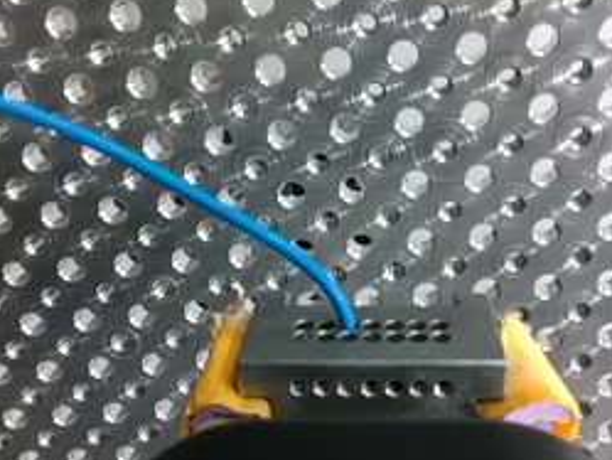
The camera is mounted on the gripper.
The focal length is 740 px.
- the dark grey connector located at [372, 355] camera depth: 11 centimeters
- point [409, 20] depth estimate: 21 centimeters
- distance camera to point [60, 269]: 26 centimeters
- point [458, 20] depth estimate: 21 centimeters
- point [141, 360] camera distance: 27 centimeters
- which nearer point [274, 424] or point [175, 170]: point [274, 424]
